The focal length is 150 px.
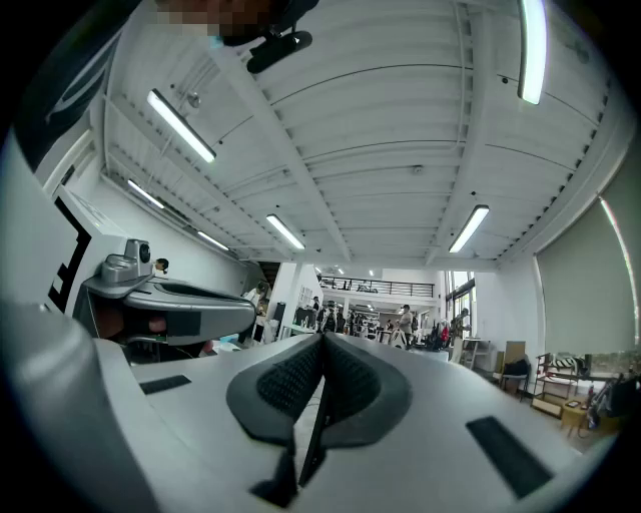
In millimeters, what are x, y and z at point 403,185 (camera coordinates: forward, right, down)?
(1972, 1194, -1044)

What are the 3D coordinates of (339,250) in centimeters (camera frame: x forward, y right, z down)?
(441.1, 47.8, -14.8)

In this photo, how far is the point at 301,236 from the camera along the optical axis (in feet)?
13.28

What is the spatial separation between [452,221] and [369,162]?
1.95 metres

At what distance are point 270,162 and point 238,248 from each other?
427.8cm

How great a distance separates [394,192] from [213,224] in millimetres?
5156

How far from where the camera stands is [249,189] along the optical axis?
2.69 metres

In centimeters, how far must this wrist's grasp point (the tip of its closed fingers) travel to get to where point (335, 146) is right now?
214.7

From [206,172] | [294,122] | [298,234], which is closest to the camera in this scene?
[294,122]

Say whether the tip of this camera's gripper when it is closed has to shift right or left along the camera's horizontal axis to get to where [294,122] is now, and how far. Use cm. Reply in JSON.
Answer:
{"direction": "left", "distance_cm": 32.9}

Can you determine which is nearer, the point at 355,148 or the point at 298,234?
the point at 355,148

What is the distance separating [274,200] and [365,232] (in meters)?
2.06

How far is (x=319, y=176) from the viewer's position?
2176mm

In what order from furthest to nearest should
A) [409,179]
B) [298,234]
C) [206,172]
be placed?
[298,234] > [206,172] > [409,179]

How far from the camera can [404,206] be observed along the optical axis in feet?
7.70

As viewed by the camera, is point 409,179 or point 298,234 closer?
point 409,179

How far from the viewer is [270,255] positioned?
5306 millimetres

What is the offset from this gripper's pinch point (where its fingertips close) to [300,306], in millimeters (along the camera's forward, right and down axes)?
(4897, -742, 1668)

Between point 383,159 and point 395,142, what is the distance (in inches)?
11.00

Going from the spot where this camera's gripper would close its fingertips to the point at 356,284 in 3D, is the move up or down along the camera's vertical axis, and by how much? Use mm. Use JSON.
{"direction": "down", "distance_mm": 1036}

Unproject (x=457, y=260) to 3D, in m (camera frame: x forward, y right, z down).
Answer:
(3.289, 3.637, 0.108)

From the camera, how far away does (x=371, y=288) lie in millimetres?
5596

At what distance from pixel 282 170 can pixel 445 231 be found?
3.12 m

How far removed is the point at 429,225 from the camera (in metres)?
2.59

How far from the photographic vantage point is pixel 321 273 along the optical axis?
5721 millimetres

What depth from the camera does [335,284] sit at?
5.82 m

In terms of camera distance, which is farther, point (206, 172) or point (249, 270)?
point (249, 270)
